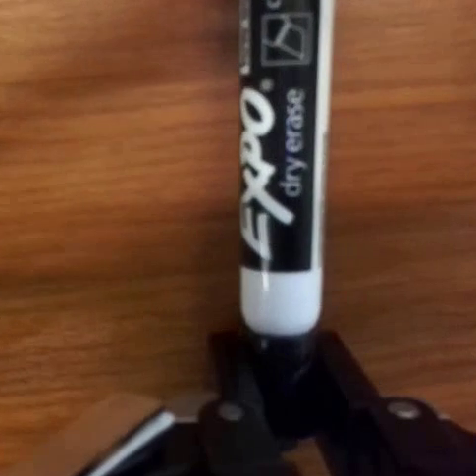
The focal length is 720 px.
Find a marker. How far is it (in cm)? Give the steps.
Position in the image: (282, 142)
Endpoints: (240, 145), (328, 146)
Size in pixels = √((328 − 240)² + (146 − 145)²) = 88 px
Physical size ≈ 1.6 cm
Depth = focal length × physical size ÷ size in pixels = 720 × 1.6 ÷ 88 = 13.1 cm
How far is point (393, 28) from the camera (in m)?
0.144
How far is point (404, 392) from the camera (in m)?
0.168
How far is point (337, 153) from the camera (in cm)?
15.2
